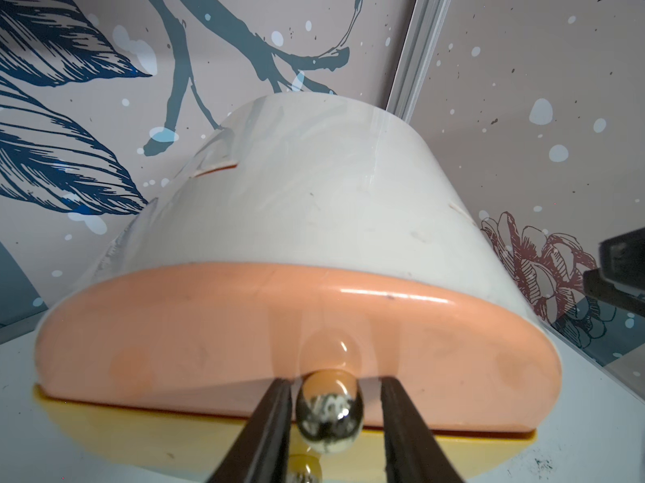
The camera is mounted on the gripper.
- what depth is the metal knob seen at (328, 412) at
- It's about 7.7 centimeters away.
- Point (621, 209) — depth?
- It's about 34.5 centimeters away.
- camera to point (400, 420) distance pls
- That's 7.3 centimeters.
